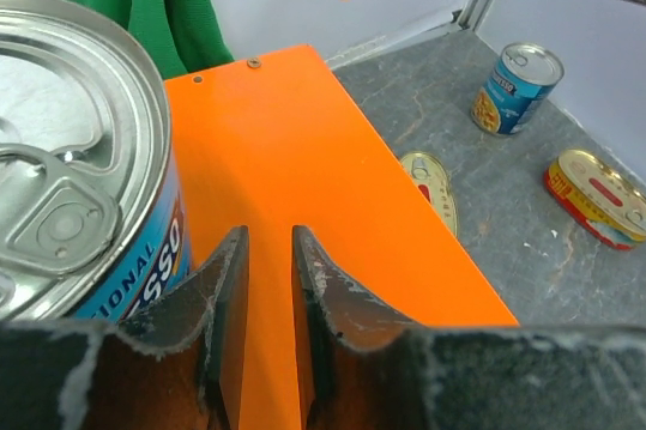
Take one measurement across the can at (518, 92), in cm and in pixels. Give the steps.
Actual size ≈ 7.8 cm
Endpoints: (491, 71), (537, 106)
Size in the image = √((537 − 491)² + (106 − 71)²) = 58 px
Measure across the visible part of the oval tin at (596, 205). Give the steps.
Actual size ≈ 8.4 cm
Endpoints: (580, 223), (622, 177)
Size in the image = √((622 − 580)² + (223 − 177)²) = 62 px
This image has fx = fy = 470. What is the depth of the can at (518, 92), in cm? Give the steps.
Distance = focal length × actual size ÷ size in the image = 470 × 7.8 ÷ 58 = 63.2 cm
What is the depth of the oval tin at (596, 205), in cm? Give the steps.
Distance = focal length × actual size ÷ size in the image = 470 × 8.4 ÷ 62 = 63.7 cm
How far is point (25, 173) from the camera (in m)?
0.100
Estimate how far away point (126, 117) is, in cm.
11.5
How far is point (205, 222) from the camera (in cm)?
19.5
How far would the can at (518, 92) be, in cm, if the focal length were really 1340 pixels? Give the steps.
Distance = focal length × actual size ÷ size in the image = 1340 × 7.8 ÷ 58 = 180.2 cm
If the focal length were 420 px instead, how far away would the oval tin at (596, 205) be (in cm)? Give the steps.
Distance = focal length × actual size ÷ size in the image = 420 × 8.4 ÷ 62 = 56.9 cm
